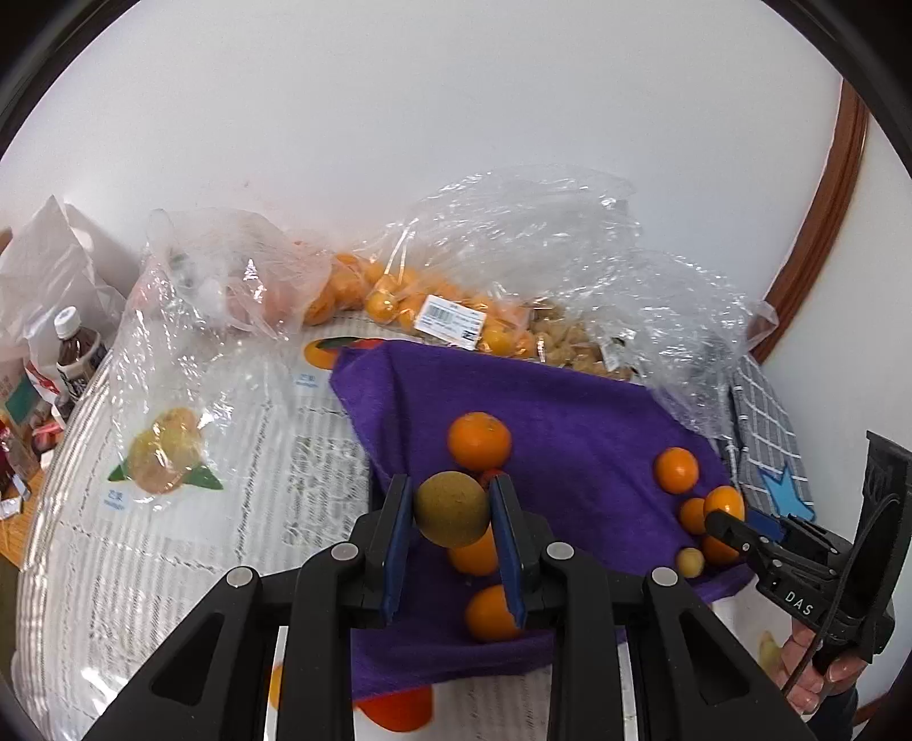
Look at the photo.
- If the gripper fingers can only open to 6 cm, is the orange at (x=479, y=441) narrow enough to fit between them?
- Yes.
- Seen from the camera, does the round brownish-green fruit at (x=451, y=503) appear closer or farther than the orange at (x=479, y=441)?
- Closer.
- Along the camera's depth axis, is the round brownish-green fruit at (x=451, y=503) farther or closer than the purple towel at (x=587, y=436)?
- Closer.
